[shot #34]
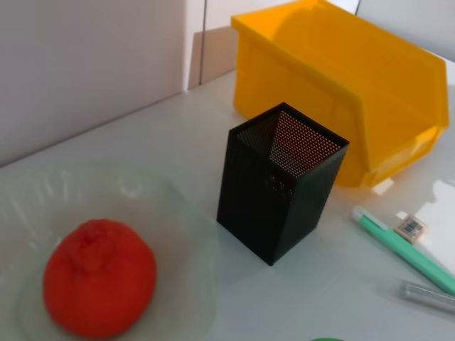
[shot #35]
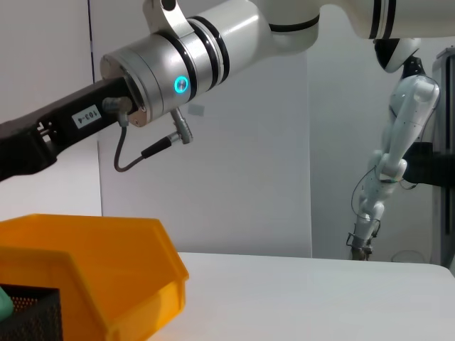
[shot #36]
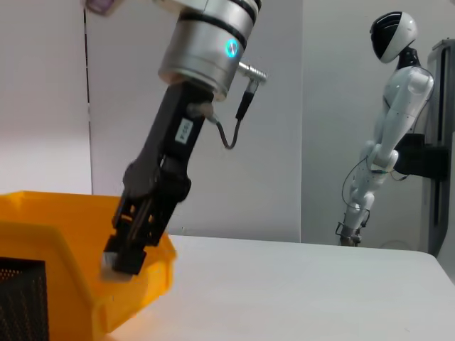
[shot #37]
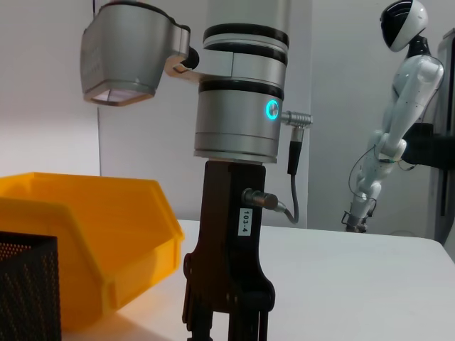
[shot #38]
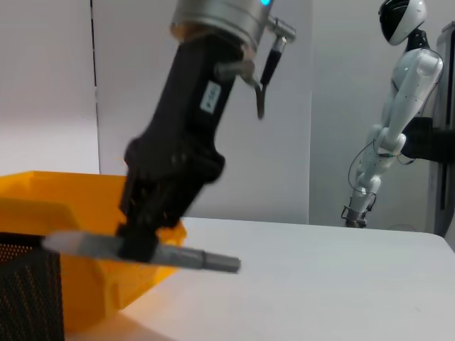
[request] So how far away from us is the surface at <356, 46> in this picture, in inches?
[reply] 90.1 inches
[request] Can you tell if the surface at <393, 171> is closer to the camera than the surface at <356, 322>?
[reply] No
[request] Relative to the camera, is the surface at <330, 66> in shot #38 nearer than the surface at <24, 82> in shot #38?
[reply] No
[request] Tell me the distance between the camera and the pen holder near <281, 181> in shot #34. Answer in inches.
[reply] 12.7 inches
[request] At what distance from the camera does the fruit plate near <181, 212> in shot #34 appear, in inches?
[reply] 14.4 inches
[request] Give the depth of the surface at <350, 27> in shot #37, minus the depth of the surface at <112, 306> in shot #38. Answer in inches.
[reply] 76.2 inches
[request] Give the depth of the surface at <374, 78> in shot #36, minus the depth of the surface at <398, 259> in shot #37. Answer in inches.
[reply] 68.2 inches
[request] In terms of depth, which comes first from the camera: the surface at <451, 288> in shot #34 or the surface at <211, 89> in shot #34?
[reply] The surface at <451, 288> in shot #34
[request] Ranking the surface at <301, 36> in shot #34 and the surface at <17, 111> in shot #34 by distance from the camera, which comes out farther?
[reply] The surface at <301, 36> in shot #34
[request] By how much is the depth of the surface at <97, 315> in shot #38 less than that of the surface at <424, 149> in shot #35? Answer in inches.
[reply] 59.1 inches
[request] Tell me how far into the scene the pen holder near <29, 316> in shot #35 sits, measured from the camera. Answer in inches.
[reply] 10.7 inches
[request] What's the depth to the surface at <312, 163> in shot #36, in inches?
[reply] 94.6 inches
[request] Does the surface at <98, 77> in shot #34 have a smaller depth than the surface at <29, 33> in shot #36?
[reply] Yes
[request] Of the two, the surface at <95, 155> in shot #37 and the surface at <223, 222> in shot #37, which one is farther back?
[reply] The surface at <95, 155> in shot #37
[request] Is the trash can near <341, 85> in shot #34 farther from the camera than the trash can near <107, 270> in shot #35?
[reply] No
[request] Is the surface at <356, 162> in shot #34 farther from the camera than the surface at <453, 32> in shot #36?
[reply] No
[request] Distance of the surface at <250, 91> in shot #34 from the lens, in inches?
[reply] 19.8 inches
